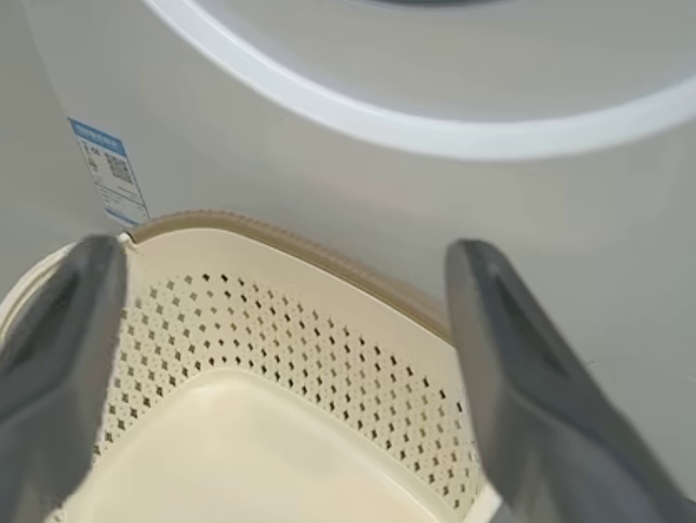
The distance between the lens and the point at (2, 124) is 81.3 cm.
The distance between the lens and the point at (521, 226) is 40.2 cm.
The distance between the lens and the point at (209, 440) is 53.7 cm.
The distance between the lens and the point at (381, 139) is 41.5 cm.
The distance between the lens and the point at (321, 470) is 51.3 cm.
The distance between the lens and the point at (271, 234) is 48.0 cm.
